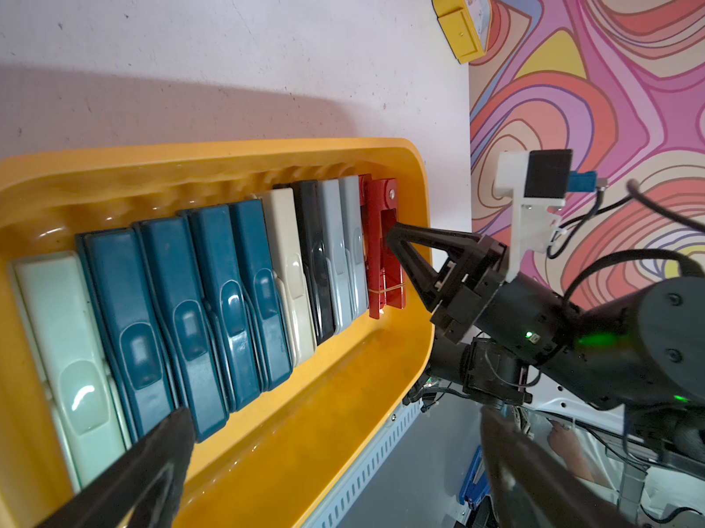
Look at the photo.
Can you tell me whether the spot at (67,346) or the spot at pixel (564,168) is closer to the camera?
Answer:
The spot at (67,346).
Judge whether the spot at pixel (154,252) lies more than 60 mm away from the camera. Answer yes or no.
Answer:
Yes.
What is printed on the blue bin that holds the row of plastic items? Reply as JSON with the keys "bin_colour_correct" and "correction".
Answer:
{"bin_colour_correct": false, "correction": "The bin holding the row of plastic items is not blue; it is yellow-orange."}
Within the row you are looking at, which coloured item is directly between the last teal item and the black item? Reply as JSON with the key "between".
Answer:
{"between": "the beige item"}
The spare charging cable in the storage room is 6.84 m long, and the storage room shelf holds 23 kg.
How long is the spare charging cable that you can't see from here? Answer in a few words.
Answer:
6.84 m
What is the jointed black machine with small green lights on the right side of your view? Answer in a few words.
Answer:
A robot arm
